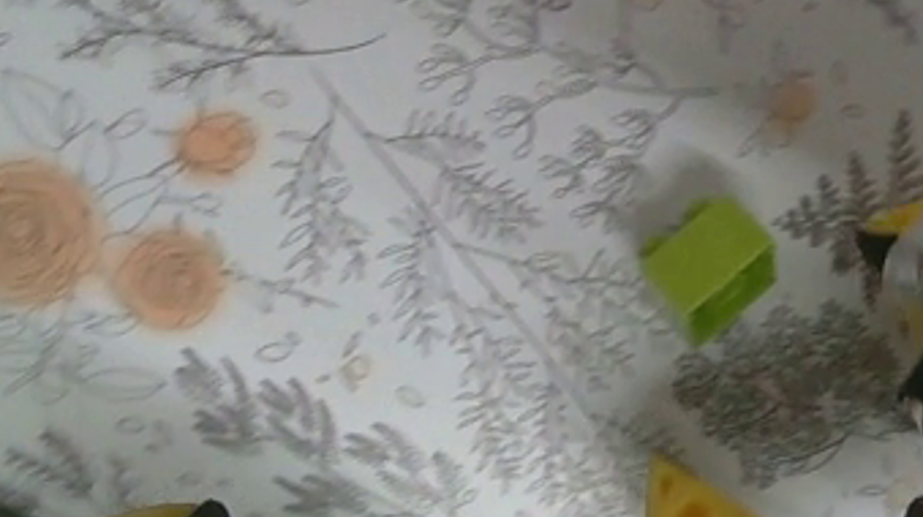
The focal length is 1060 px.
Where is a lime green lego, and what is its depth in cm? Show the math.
Pixel: (711, 268)
Opposite edges: (668, 301), (761, 226)
Span in the image = √((761 - 668)² + (301 - 226)²) = 119 px
Actual span ≈ 3.2 cm
Depth = focal length × actual span / span in the image = 1060 × 3.2 / 119 = 28.5 cm
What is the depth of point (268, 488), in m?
0.29
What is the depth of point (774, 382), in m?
0.31
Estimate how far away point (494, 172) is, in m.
0.31
